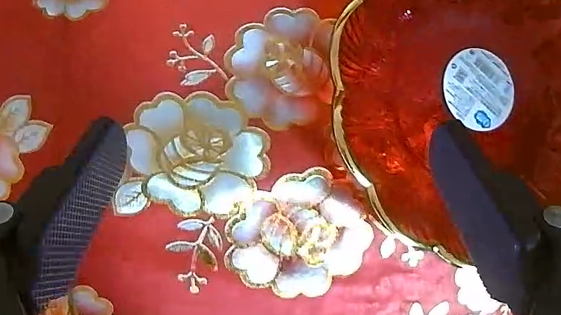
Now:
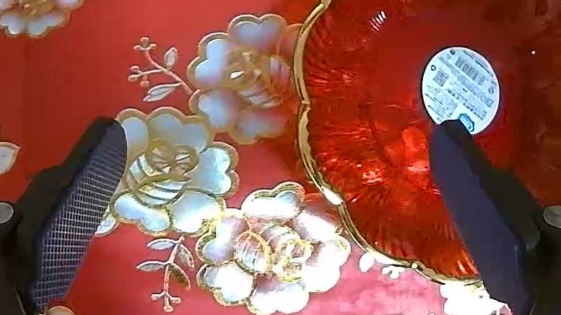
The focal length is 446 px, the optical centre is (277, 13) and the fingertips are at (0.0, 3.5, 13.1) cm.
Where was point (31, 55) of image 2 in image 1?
[68, 37]
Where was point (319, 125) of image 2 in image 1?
[350, 113]
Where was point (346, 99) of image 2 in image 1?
[376, 91]
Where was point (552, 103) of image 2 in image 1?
out of view
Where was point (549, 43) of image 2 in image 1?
out of view
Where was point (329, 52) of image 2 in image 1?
[361, 47]
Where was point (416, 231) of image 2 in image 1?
[434, 219]
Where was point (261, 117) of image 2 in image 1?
[293, 104]
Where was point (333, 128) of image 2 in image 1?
[362, 118]
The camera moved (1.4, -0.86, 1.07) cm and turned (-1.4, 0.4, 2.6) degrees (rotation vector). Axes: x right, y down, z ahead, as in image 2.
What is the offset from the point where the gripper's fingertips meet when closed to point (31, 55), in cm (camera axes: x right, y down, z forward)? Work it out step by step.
Match in image 1: (68, 37)
Lens distortion: too large to triangulate
Depth ≈ 18.2 cm
Right of the camera ≈ -11.3 cm
Down from the camera ≈ 1.9 cm
From the fingertips = (right, down, depth) − fingertips = (-11.3, 1.9, 18.2) − (0.0, 3.5, 13.1) = (-11.3, -1.6, 5.1) cm
If I closed now, would that point be between the fingertips? no
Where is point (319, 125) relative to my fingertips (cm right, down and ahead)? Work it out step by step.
Match in image 1: (350, 113)
Lens distortion: small
Without the rotation = (350, 113) rotated by (1.4, -0.4, -2.6) degrees = (351, 98)
Disparity in x = 351 − 319 = 32 px
Pixels from centre = 351 − 277 = 74 px
Depth = (focal length × move right − pixels from centre × move ahead) / disparity = (446 × 1.4 − 74 × 1.07) / 32 = (624.4 − 79.18) / 32 = 545.22 / 32 = 17.0 cm
Right of the camera = (x − centre x) × depth / focal length = (319 − 277) × 17.0 / 446 = 1.6 cm
Down from the camera = (y − centre y) × depth / focal length = (125 − 13) × 17.0 / 446 = 4.3 cm
From the fingertips = (right, down, depth) − fingertips = (1.6, 4.3, 17.0) − (0.0, 3.5, 13.1) = (1.6, 0.8, 3.9) cm
If I closed now, would that point be between the fingertips? no
